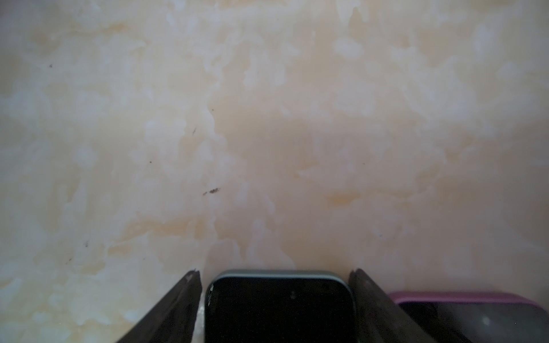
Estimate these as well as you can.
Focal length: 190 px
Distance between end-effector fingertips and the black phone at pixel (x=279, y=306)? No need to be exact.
0.01 meters.

